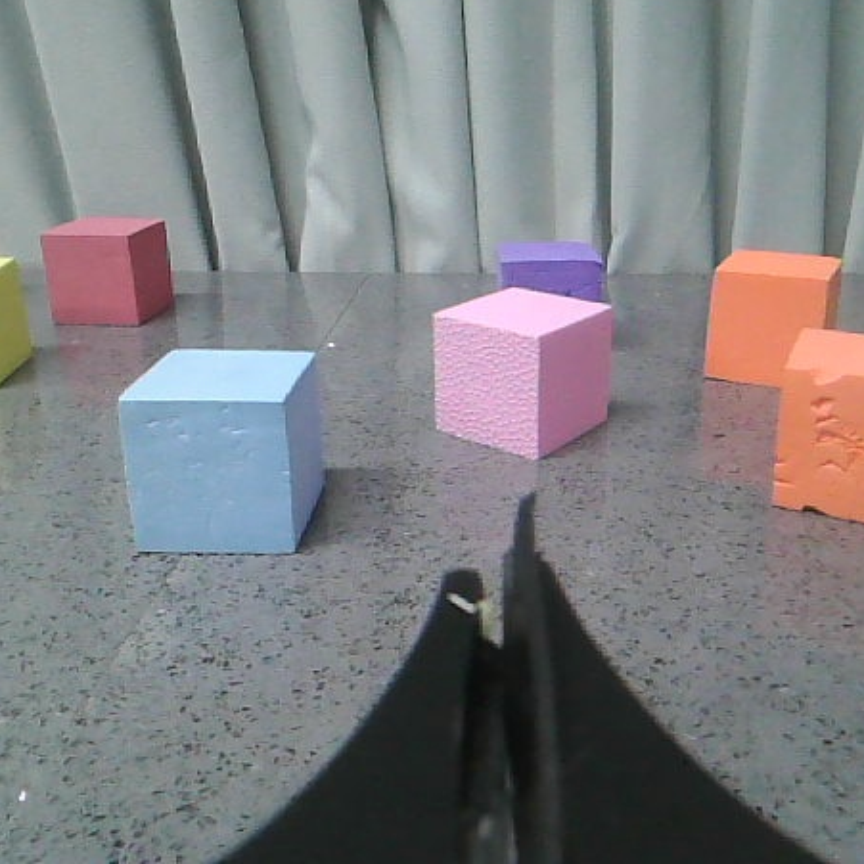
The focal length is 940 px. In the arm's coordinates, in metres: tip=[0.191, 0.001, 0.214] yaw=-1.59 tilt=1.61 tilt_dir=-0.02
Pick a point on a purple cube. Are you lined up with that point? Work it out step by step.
Purple cube: pixel (568, 269)
Spot straight below the gripper: below the picture
Gap right in the picture ≈ 0.043 m
Gap up in the picture ≈ 0.438 m
Picture right, in the arm's axes = (cos(yaw), sin(yaw)) = (cos(-1.59), sin(-1.59)) = (-0.019, -1.000)
Picture up, in the arm's axes = (-sin(yaw), cos(yaw)) = (1.000, -0.019)
Move = gap right · picture right + gap up · picture up = 0.043 · (-0.019, -1.000) + 0.438 · (1.000, -0.019) = (0.437, -0.051) m
Target = tip + move = (0.191, 0.001) + (0.437, -0.051) = (0.628, -0.050) m
Length of the move = √(0.437² + (-0.051)²) = 0.440 m
Lined up (within 0.02 m)? 0.440 ≥ 0.02, so no
